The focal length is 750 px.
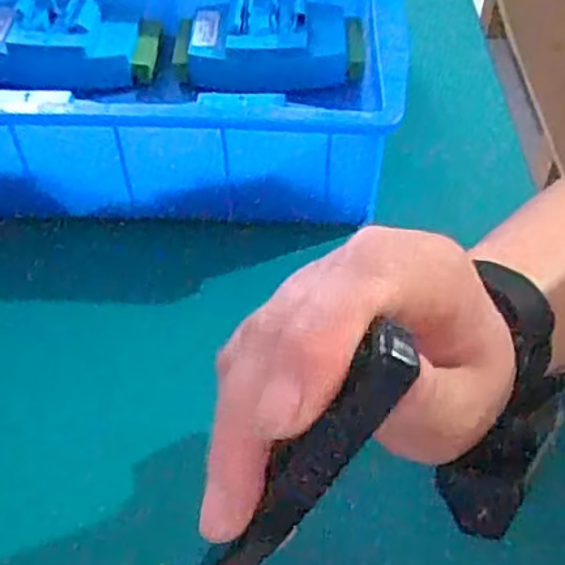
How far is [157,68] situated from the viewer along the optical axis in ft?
1.670

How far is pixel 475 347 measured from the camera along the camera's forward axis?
21.4 centimetres

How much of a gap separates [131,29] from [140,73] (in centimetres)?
3.5

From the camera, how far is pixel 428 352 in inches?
8.29

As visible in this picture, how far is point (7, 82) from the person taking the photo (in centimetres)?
50.7

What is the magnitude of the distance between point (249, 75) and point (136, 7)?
91 millimetres

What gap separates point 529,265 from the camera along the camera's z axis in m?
0.311

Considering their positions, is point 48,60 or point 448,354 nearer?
point 448,354

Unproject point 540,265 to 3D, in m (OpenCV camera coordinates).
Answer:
(0.109, -0.007, 0.315)

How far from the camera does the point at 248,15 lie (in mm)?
503

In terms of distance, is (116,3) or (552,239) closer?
(552,239)

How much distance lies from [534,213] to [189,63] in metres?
0.252

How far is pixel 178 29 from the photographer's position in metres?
0.522

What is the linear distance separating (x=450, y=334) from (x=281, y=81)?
0.329 metres

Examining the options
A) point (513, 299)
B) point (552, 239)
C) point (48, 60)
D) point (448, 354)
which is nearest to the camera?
point (448, 354)

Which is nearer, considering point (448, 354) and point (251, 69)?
point (448, 354)

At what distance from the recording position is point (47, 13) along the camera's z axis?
509mm

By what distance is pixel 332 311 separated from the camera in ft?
0.540

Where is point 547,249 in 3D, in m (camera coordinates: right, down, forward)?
(0.116, -0.014, 0.328)

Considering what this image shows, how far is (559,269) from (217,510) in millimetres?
202

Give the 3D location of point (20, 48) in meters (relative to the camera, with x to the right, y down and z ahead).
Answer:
(-0.169, -0.150, 0.492)

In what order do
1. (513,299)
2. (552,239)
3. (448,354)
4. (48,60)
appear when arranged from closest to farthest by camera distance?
(448,354)
(513,299)
(552,239)
(48,60)
